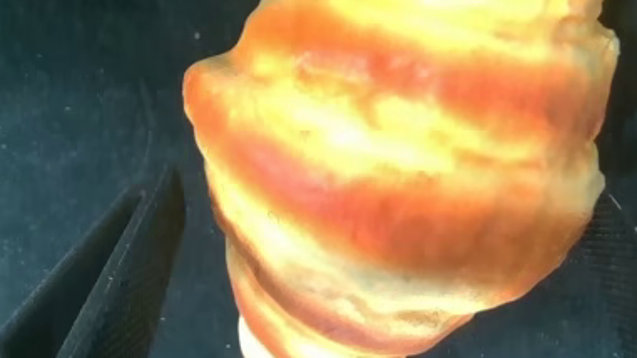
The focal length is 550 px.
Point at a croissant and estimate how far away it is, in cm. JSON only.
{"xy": [412, 134], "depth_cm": 8.3}
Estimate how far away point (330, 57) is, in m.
0.084
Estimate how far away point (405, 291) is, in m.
0.093
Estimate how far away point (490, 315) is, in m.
0.157
